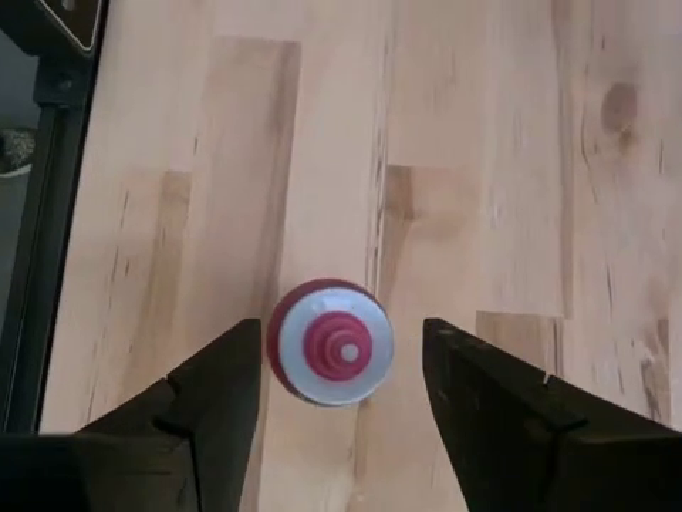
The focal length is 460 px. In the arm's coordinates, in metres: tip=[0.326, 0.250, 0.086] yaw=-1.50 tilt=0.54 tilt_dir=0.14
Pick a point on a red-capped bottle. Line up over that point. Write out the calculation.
Red-capped bottle: at (330, 342)
Where the gripper would land: (346, 335)
Offset right in the image ≈ -0.003 m
Offset up in the image ≈ -0.002 m
Image right, in the arm's axes = (cos(yaw), sin(yaw)) = (cos(-1.50), sin(-1.50)) = (0.071, -0.997)
Image up, in the arm's axes = (-sin(yaw), cos(yaw)) = (0.997, 0.071)
Move = offset right × image right + offset up × image up = -0.003 × (0.071, -0.997) + (-0.002) × (0.997, 0.071) = (-0.002, 0.003) m
Target = tip + move = (0.326, 0.250) + (-0.002, 0.003) = (0.324, 0.253) m
Length of the move = √((-0.002)² + 0.003²) = 0.004 m
Lined up before moving (within 0.02 m)? 0.004 < 0.02, so yes
